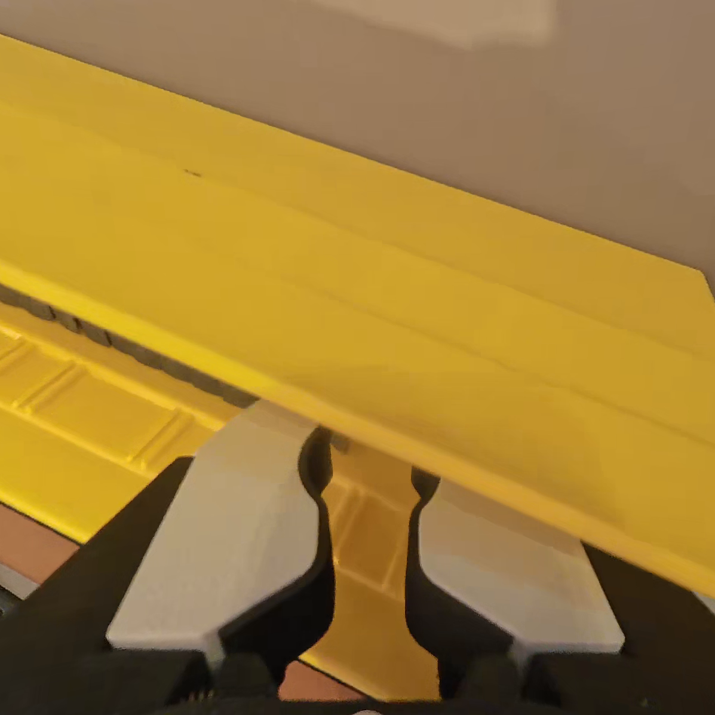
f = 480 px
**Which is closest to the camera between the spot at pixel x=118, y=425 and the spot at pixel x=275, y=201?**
The spot at pixel x=275, y=201

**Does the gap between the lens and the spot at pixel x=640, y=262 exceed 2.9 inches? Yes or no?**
Yes

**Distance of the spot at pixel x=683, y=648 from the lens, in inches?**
2.2 inches

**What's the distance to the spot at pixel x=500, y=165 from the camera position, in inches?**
5.2 inches

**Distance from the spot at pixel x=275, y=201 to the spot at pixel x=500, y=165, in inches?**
2.5 inches

